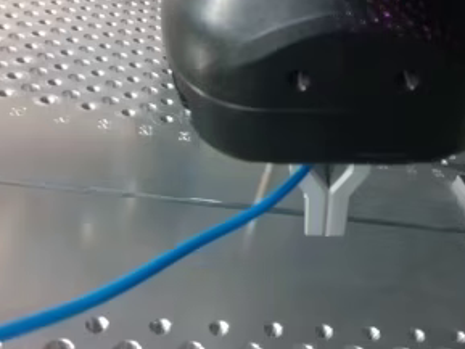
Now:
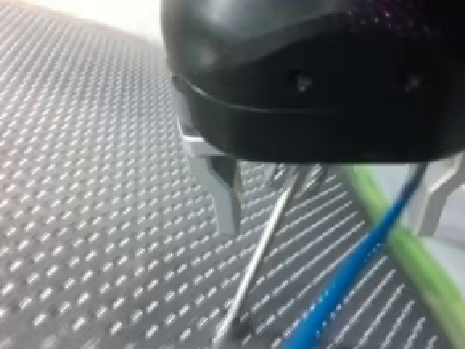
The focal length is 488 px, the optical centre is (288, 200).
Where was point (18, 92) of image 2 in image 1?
out of view
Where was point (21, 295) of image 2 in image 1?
[72, 89]
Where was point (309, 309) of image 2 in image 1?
hidden
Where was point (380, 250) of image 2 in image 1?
hidden
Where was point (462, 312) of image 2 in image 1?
out of view
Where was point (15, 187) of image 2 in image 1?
[60, 10]
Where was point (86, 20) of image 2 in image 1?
out of view
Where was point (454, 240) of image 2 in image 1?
out of view
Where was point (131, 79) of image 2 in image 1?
out of view
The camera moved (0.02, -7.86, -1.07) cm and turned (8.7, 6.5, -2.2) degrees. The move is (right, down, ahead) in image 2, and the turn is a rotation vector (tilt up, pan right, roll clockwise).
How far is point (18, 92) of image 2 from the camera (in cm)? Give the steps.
Same point in image 1: out of view, so can't triangulate
Depth ≈ 47.5 cm
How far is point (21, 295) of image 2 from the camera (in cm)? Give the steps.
Same point in image 1: (72, 89)
Lens distortion: small
With the camera's turn undone = (72, 89) rotated by (-8.7, -6.5, 2.2) degrees = (12, 151)
Shift in y = 151 − 295 = -144 px
Pixels from centre = 151 − 200 = -49 px
Depth = (focal length × move down − pixels from centre × move ahead) ÷ shift = (488 × (-7.86) − (-49) × (-1.07)) ÷ (-144) = (-3835.68 − 52.43) ÷ (-144) = -3888.11 ÷ (-144) = 27.0 cm
